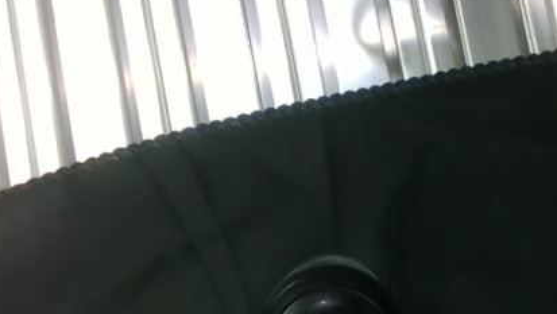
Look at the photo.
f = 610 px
In this picture, how far from the camera is the spot at (476,139)? (in inches) Return JSON. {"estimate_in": 13.7}
Depth to the spot at (387,158), please. (in inches) Return JSON. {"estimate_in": 13.9}
What's the distance to the spot at (278,245) from the camera position? (in inches) Return JSON. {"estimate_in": 13.8}
Where along the depth axis is the spot at (302,247), counting from the camera? (in inches) Return JSON. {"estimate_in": 13.8}
Let me know the depth of the spot at (382,239). (in inches) Return JSON. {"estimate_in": 13.7}
